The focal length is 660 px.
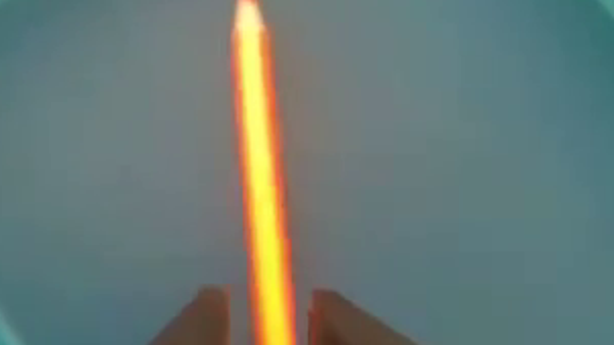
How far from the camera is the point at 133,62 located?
167mm

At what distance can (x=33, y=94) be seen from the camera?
165 mm

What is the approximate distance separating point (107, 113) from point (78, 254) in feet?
0.121

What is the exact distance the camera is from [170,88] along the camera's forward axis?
0.547 ft

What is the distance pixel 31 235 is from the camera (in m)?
0.161

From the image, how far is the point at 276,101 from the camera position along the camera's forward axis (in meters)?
0.167

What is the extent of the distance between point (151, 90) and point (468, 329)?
0.097 metres

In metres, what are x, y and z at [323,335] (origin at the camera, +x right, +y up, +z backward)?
(0.002, -0.023, -0.091)

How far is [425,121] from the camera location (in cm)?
16.9

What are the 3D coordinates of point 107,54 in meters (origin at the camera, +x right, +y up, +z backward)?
(-0.051, 0.031, -0.167)

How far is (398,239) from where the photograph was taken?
16.6cm

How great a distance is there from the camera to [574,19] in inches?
6.81

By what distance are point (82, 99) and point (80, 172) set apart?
0.062ft

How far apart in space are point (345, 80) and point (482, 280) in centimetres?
5.9

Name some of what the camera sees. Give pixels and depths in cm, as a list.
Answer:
- orange pencil [260, 166]: 15.9 cm
